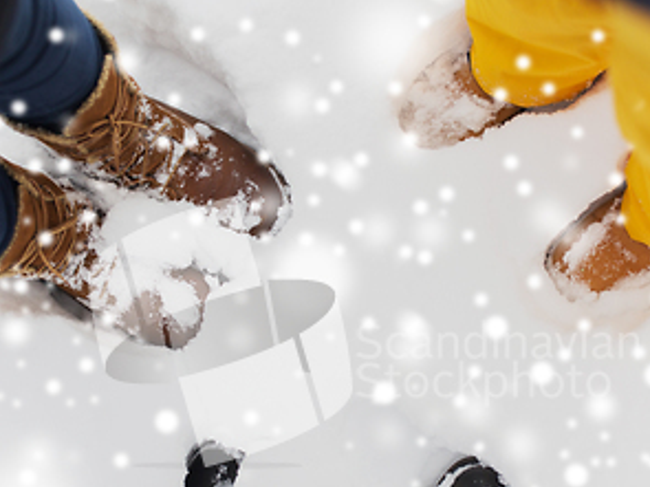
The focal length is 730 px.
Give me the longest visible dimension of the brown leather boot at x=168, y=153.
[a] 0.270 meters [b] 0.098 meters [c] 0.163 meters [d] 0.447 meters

[a] 0.270 meters

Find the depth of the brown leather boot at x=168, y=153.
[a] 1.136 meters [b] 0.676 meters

[b] 0.676 meters

